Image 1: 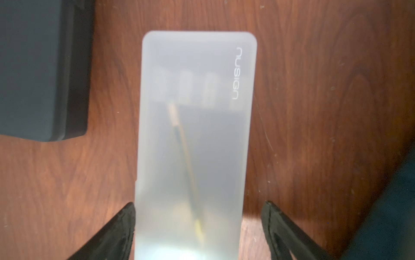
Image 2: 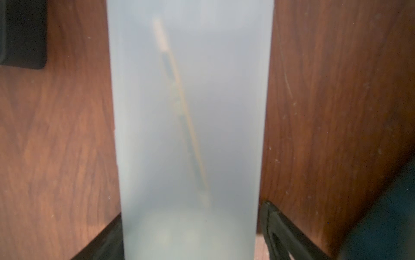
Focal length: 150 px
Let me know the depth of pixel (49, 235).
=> 4.3 inches
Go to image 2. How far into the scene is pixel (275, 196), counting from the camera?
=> 3.8 inches
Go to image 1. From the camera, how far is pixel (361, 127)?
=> 4.1 inches
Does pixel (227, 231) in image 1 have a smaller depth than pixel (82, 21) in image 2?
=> no
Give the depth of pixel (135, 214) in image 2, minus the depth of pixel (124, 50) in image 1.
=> -1.5 inches
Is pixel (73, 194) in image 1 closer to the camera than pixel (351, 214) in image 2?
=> no
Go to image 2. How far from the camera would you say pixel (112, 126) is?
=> 3.7 inches
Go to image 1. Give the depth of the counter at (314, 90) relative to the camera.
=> 4.2 inches
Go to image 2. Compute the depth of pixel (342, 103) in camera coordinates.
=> 3.5 inches
